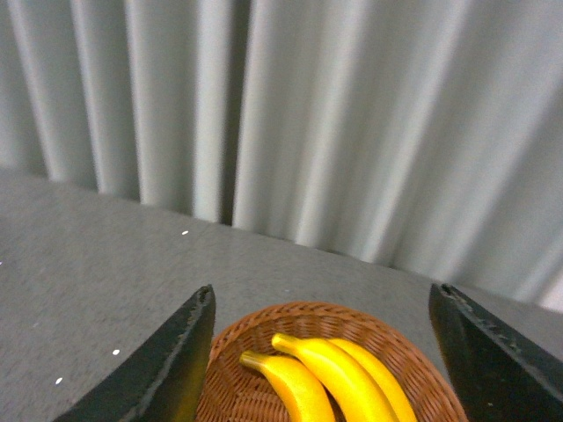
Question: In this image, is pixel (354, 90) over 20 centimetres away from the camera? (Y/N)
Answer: Y

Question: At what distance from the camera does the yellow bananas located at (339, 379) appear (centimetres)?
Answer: Around 32.8 centimetres.

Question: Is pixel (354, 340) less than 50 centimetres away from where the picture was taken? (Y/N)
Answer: Y

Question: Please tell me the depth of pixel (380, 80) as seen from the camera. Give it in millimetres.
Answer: About 474 millimetres.

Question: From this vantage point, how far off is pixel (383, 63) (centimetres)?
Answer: Estimated at 46.0 centimetres.

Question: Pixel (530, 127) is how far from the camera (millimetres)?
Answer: Around 453 millimetres.

